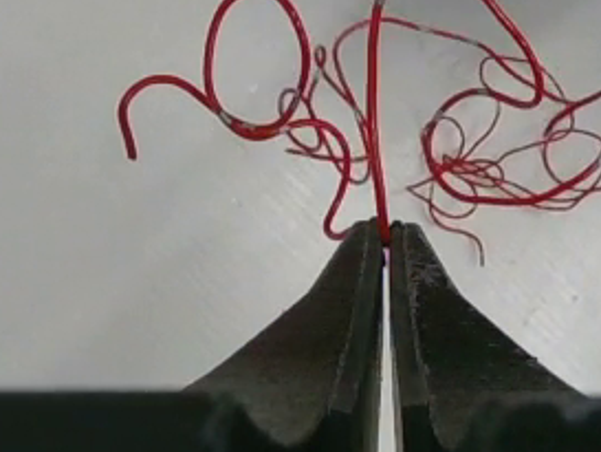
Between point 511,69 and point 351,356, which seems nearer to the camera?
point 351,356

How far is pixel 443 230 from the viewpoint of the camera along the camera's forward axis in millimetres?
396

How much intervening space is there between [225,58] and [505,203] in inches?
5.69

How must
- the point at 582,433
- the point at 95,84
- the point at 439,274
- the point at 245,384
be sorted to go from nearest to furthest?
1. the point at 582,433
2. the point at 245,384
3. the point at 439,274
4. the point at 95,84

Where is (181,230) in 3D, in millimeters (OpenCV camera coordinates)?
(-51, 1, 384)

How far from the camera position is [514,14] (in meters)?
0.40

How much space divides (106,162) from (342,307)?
29.3 centimetres

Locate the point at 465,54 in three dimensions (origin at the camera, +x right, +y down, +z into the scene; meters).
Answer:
(0.078, -0.081, 0.396)

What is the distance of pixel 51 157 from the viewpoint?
378 millimetres

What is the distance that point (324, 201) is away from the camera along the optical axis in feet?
1.28

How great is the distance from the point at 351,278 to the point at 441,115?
29.3 centimetres

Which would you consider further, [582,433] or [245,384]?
[245,384]

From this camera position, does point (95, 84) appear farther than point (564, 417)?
Yes

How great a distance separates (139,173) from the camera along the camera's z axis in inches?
15.04

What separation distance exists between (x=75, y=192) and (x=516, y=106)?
0.20 meters

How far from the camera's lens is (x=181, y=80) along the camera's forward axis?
384 millimetres

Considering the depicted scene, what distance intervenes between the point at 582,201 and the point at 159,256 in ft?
0.65

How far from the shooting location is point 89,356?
380 millimetres

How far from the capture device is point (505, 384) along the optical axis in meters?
0.08

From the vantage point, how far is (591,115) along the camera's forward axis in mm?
403

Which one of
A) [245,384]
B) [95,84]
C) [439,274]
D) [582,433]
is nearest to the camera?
[582,433]

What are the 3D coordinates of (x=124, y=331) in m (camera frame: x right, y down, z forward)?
(-0.074, 0.044, 0.382)

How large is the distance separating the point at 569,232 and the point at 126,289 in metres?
0.20
